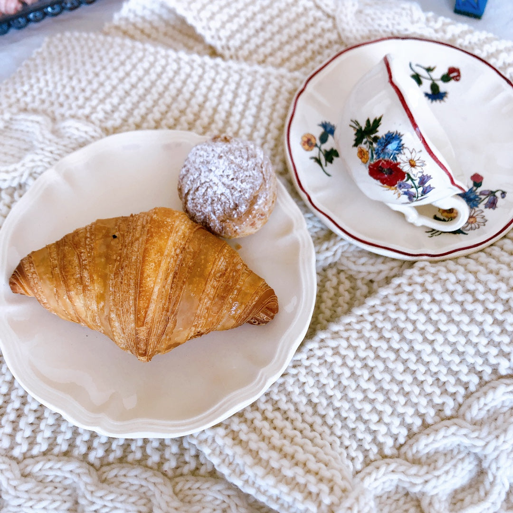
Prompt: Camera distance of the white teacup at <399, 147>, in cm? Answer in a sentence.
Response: Along the camera's viewing axis, the white teacup at <399, 147> is 39.8 cm out.

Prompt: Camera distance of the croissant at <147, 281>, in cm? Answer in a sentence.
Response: Along the camera's viewing axis, the croissant at <147, 281> is 38.0 cm out.

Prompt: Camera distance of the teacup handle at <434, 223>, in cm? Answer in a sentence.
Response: Along the camera's viewing axis, the teacup handle at <434, 223> is 42.5 cm out.

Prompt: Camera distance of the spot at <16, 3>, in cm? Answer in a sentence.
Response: Along the camera's viewing axis, the spot at <16, 3> is 50.3 cm out.

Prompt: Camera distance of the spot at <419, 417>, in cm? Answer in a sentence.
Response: Along the camera's viewing axis, the spot at <419, 417> is 40.5 cm out.

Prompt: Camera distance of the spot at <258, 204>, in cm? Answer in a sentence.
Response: Along the camera's viewing axis, the spot at <258, 204> is 40.2 cm out.

